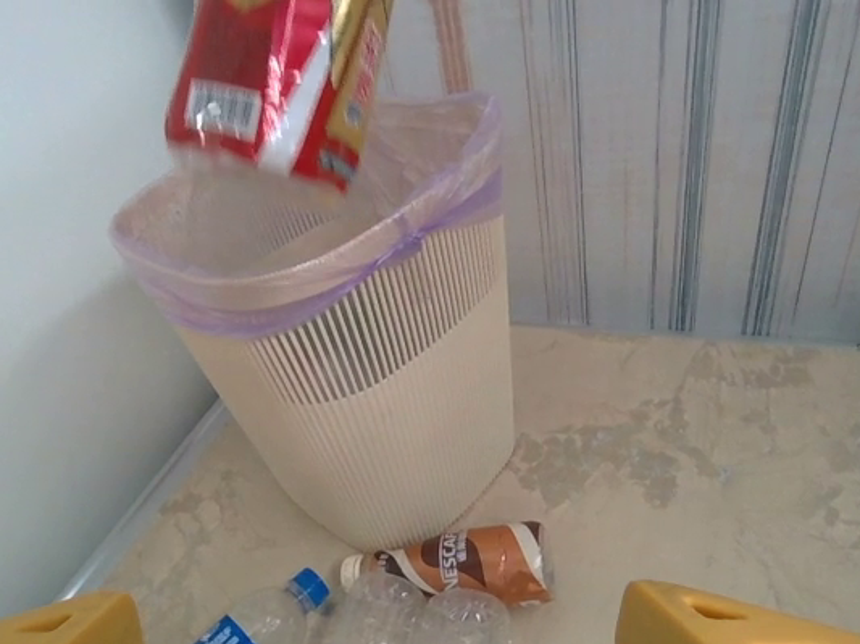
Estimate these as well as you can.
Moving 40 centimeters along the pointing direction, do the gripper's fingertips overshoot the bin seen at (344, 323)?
yep
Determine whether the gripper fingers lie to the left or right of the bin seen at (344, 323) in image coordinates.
right
